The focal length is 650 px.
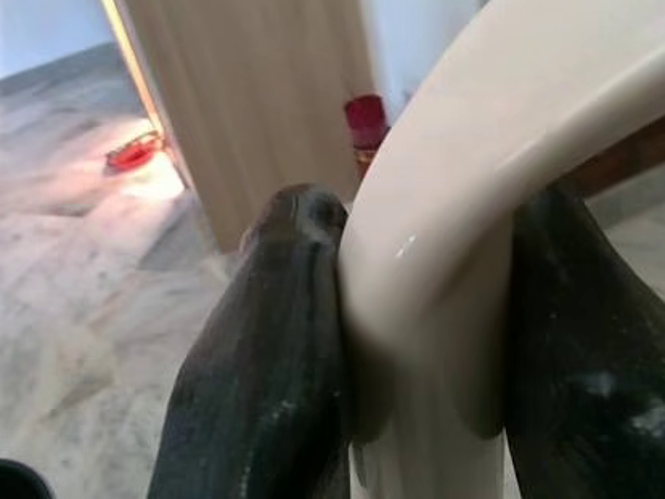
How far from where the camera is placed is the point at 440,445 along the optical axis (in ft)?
0.255

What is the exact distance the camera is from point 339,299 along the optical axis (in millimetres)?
71

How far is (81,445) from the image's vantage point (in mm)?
1091

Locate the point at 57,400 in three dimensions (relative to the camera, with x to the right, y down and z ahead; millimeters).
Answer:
(-496, 271, 1189)

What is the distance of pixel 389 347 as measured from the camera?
6.8 centimetres

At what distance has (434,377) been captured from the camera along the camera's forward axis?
0.070 metres

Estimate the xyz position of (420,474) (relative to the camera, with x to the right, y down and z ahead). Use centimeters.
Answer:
(1.1, 2.7, 8.0)

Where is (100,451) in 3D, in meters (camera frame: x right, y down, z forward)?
(-0.375, 0.326, 1.068)

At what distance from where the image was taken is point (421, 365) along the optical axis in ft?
0.227

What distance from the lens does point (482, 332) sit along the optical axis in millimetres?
67

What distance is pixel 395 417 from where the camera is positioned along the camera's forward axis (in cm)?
7.4

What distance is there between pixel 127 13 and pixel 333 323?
1219 mm

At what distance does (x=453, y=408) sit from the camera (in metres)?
0.074
